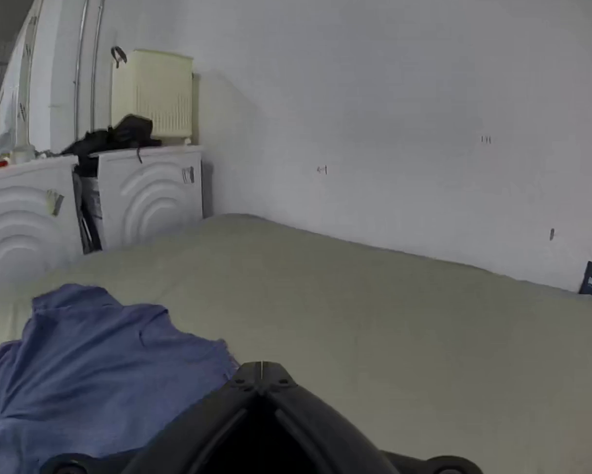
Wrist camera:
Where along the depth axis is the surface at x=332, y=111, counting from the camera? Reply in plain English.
The surface at x=332, y=111 lies at roughly 107.0 centimeters from the camera.
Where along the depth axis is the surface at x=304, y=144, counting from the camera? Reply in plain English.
The surface at x=304, y=144 lies at roughly 116.6 centimeters from the camera.
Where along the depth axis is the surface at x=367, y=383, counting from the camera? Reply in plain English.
The surface at x=367, y=383 lies at roughly 38.6 centimeters from the camera.
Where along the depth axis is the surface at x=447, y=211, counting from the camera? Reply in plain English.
The surface at x=447, y=211 lies at roughly 95.8 centimeters from the camera.
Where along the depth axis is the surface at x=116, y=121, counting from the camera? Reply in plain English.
The surface at x=116, y=121 lies at roughly 109.4 centimeters from the camera.
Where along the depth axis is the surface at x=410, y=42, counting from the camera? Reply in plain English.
The surface at x=410, y=42 lies at roughly 84.3 centimeters from the camera.
